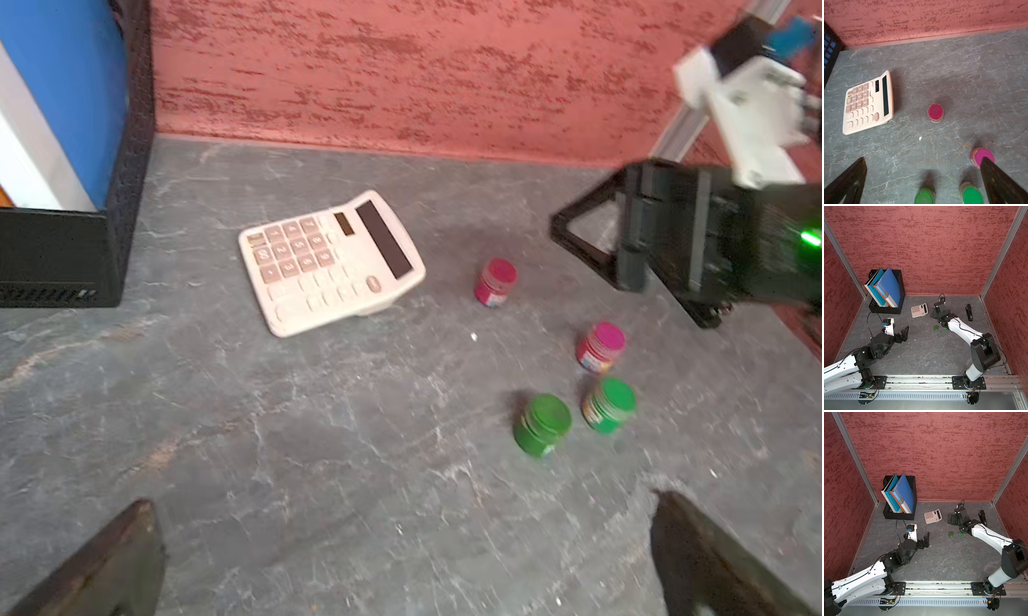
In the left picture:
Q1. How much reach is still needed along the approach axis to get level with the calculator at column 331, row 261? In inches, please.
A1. about 13.1 in

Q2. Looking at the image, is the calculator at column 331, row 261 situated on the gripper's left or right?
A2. left

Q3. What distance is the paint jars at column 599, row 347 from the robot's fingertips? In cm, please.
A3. about 41.1 cm

